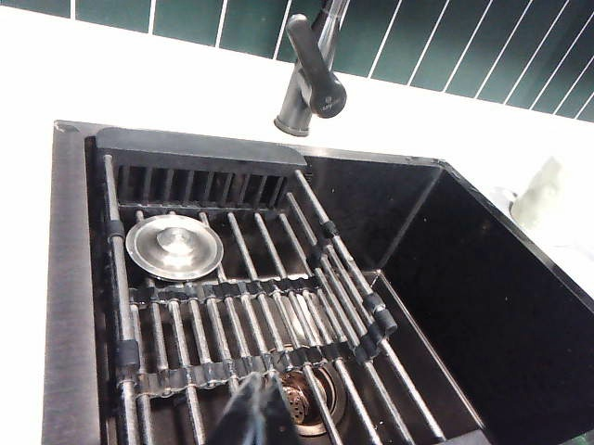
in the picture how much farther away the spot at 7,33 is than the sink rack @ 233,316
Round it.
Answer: Approximately 6 cm.
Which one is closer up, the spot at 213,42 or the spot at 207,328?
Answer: the spot at 207,328
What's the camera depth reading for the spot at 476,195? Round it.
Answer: Somewhere near 56 cm.
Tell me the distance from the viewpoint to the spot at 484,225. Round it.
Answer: Roughly 54 cm.
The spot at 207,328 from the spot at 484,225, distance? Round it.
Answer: About 37 cm.
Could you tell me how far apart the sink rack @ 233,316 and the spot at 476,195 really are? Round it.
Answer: The distance is about 37 cm.
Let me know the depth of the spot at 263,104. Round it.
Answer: 57 cm or so.
